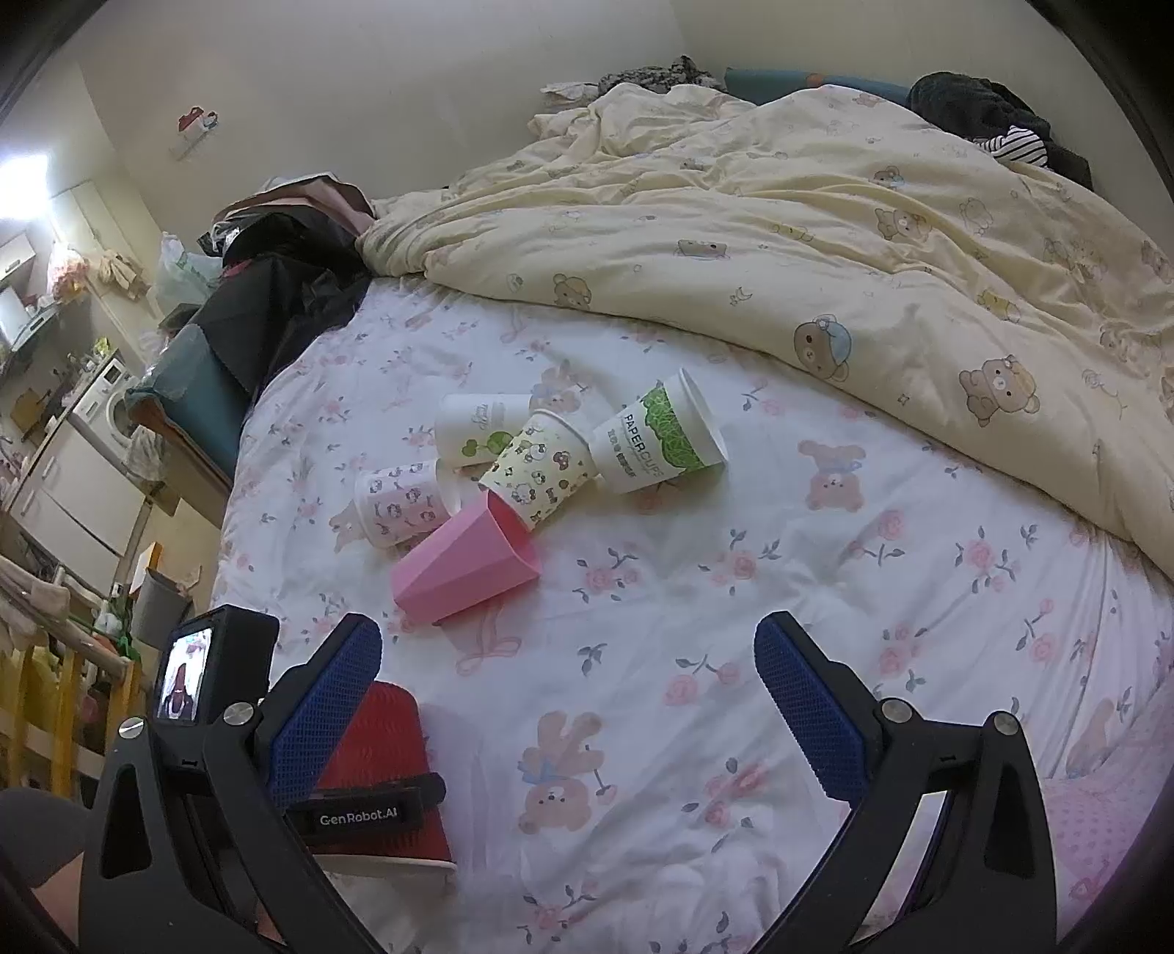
**Question:** Estimate the actual length of the pink cup at [475, 558].
**Answer:** approx. 10.6 cm

**Question:** To grasp the pink cup at [475, 558], what opening width is needed?
**Answer:** approx. 5.8 cm

